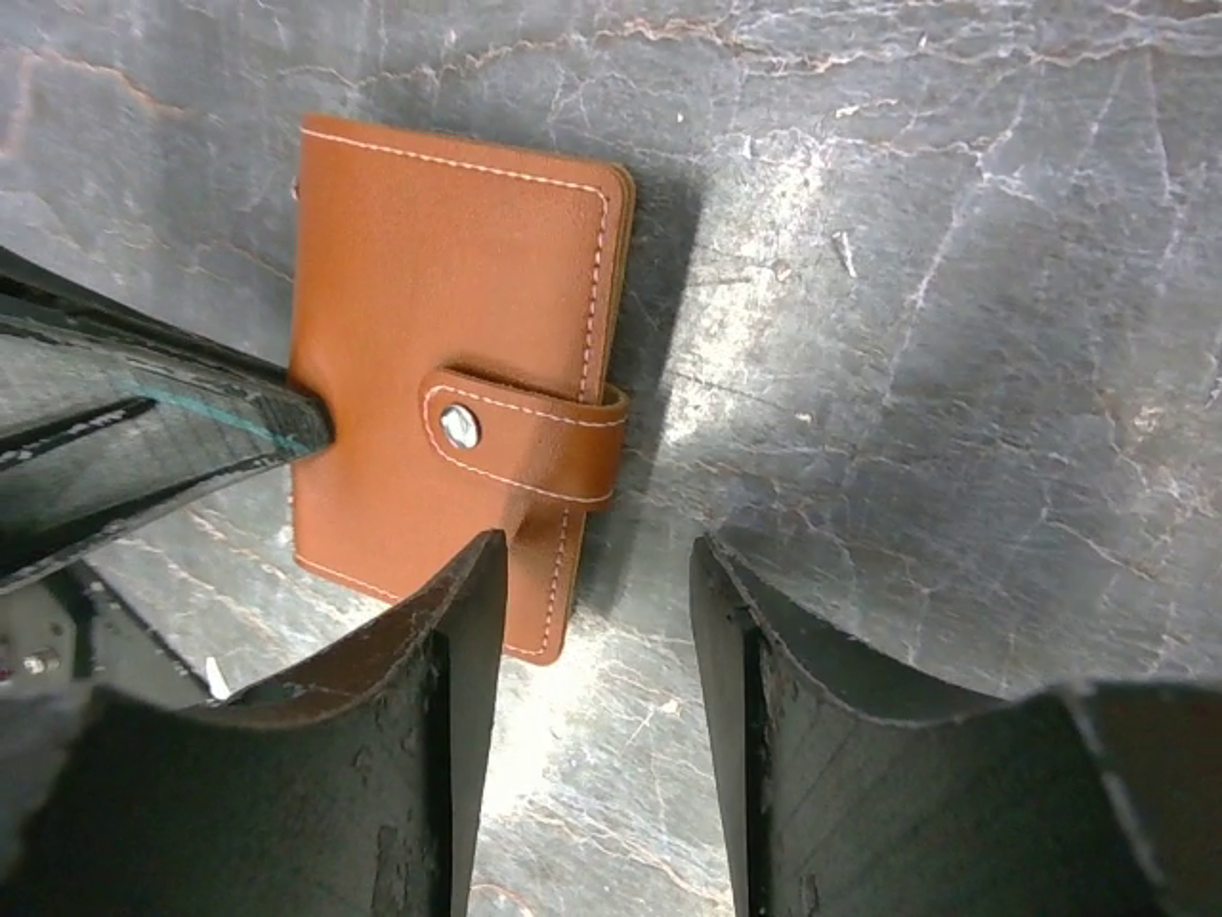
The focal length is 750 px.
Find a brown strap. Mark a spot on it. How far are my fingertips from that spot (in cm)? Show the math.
Where the fingertips would meet: pixel (597, 549), depth ≈ 14.9 cm
Brown strap: pixel (548, 447), depth ≈ 14.1 cm
Ahead = object depth - fingertip depth = 14.1 - 14.9 = -0.8 cm
Right of the fingertips ≈ -0.9 cm
Down from the fingertips ≈ -2.0 cm
Distance = √(ahead² + right² + down²) = √((-0.8)² + (-0.9)² + (-2.0)²) = 2.3 cm
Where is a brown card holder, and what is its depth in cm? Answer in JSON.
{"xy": [455, 300], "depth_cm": 14.3}
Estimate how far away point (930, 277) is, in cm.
12.0
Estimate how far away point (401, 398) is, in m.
0.16
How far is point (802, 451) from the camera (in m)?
0.14
